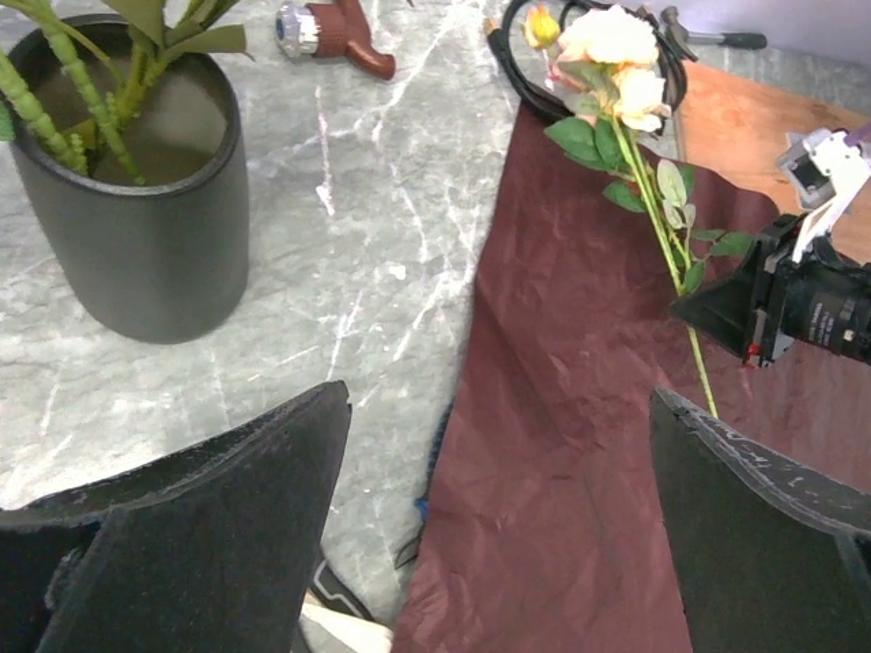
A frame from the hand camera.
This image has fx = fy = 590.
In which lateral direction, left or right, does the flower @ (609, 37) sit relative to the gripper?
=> Right.
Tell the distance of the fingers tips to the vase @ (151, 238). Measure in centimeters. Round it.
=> 17 cm.
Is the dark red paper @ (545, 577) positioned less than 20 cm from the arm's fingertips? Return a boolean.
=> False
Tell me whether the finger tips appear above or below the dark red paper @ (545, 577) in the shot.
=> Above.
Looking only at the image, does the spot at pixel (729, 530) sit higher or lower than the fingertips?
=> Lower.
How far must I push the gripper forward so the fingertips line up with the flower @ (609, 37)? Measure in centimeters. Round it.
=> 33 cm.
